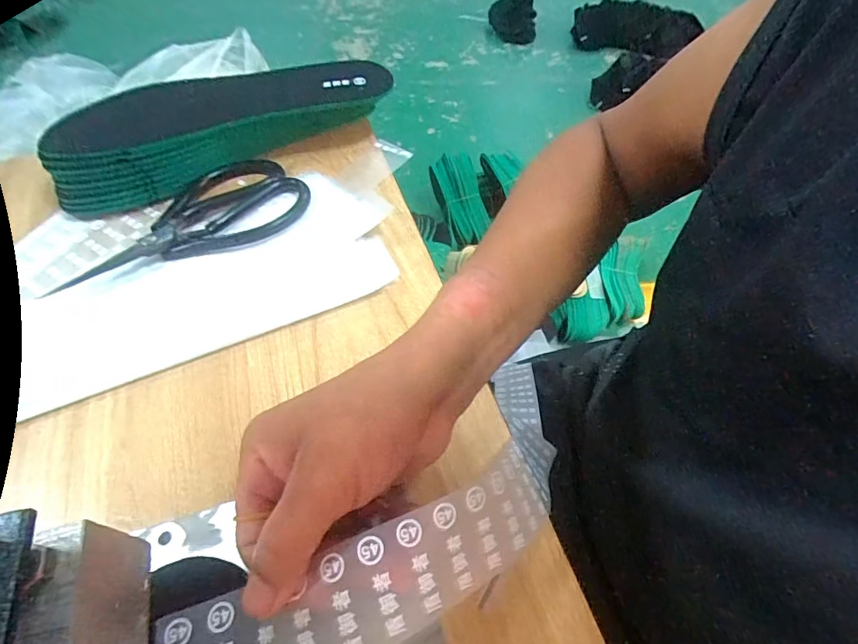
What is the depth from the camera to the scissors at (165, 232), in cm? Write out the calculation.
Edges: (44, 295), (309, 189)
True span parallel to the image plane ≈ 22.3 cm
Apparent span = √((309 − 44)² + (295 − 189)²) = 285 px
Focal length ≈ 470 px
Distance from the camera = focal length × true span / apparent span = 470 × 22.3 / 285 = 36.8 cm
